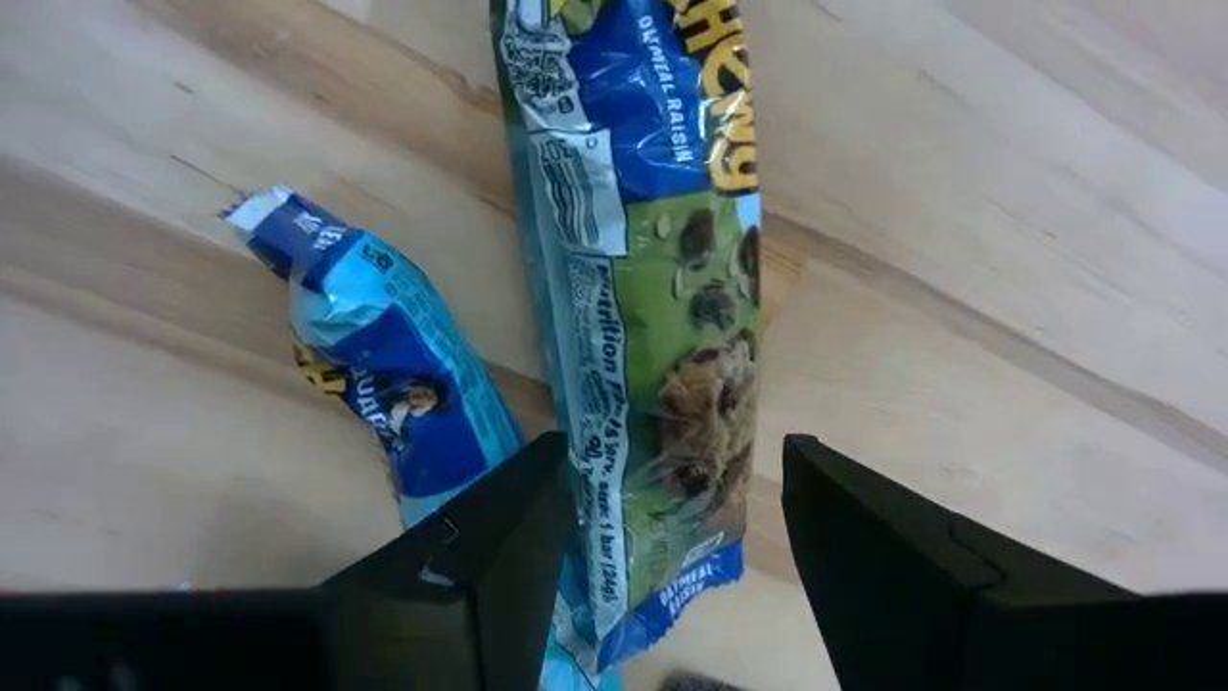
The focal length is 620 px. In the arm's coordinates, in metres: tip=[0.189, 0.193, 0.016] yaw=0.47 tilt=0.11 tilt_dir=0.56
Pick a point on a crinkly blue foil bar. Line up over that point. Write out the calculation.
Crinkly blue foil bar: pixel (653, 329)
Where the gripper would land: (677, 461)
Gap right in the picture ~ -0.007 m
Gap up in the picture ~ 0.027 m
Picture right, in the arm's axes = (cos(yaw), sin(yaw)) = (cos(0.47), sin(0.47)) = (0.892, 0.453)
Picture up, in the arm's axes = (-sin(yaw), cos(yaw)) = (-0.453, 0.892)
Move = gap right * picture right + gap up * picture up = -0.007 * (0.892, 0.453) + 0.027 * (-0.453, 0.892) = (-0.018, 0.021) m
New position = tip + move = (0.189, 0.193) + (-0.018, 0.021) = (0.171, 0.214) m
Distance to move = sqrt((-0.018)**2 + 0.021**2) = 0.028 m
Lined up before the move (within 0.02 m)? 0.028 >= 0.02, so no
